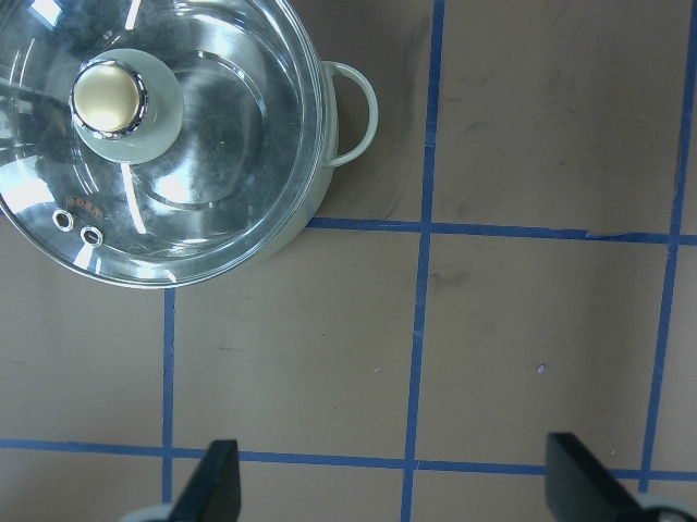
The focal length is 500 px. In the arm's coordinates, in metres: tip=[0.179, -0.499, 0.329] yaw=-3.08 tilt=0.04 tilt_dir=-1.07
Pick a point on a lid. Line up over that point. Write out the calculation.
Lid: at (163, 120)
Spot straight below the gripper: (371, 302)
Gap right in the picture ≈ -0.124 m
Gap up in the picture ≈ 0.136 m
Picture right, in the arm's axes = (cos(yaw), sin(yaw)) = (cos(-3.08), sin(-3.08)) = (-0.998, -0.062)
Picture up, in the arm's axes = (-sin(yaw), cos(yaw)) = (0.062, -0.998)
Move = gap right × picture right + gap up × picture up = -0.124 × (-0.998, -0.062) + 0.136 × (0.062, -0.998) = (0.132, -0.128) m
Target = tip + move = (0.179, -0.499) + (0.132, -0.128) = (0.311, -0.627) m
Length of the move = √(0.132² + (-0.128)²) = 0.184 m
Lined up already (within 0.02 m)? 0.184 ≥ 0.02, so no
